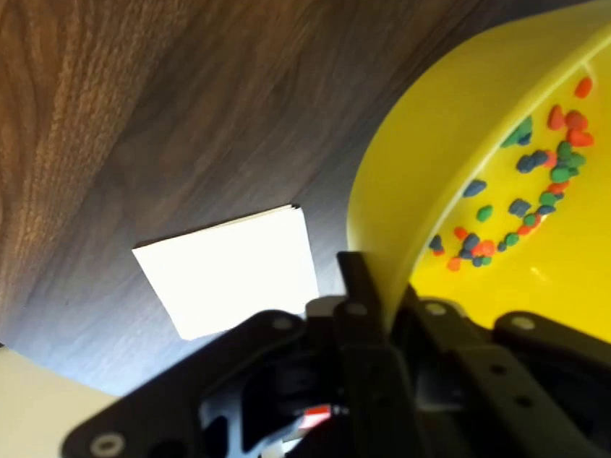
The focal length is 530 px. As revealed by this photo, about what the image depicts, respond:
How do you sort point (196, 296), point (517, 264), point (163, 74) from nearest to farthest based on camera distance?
1. point (517, 264)
2. point (163, 74)
3. point (196, 296)

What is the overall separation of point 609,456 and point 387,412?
0.031 m

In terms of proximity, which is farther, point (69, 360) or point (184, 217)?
point (69, 360)

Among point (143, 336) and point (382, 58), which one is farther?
point (143, 336)

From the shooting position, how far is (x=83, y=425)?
0.281 ft

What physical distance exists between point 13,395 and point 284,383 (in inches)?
44.69

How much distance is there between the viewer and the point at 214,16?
27.6 cm

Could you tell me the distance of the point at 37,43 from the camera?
0.866ft

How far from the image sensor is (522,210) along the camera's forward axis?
0.243 meters

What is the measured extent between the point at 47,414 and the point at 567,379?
3.609ft

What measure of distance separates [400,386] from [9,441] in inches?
44.55

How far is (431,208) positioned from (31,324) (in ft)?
1.239

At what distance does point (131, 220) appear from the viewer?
0.356 metres

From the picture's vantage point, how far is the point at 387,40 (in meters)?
0.310

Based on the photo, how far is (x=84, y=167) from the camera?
32.0cm

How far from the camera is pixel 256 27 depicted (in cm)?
28.5

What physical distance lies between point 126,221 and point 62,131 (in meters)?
0.078

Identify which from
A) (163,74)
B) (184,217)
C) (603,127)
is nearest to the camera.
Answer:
(603,127)

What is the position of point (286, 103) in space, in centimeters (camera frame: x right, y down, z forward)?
(-1.2, -7.6, 32.2)

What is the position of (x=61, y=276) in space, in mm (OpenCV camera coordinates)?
(-179, 35, 376)

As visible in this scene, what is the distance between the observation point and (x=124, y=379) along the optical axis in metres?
0.481

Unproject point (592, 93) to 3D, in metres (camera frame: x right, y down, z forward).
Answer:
(0.114, -0.054, 0.220)

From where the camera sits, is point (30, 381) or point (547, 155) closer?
point (547, 155)
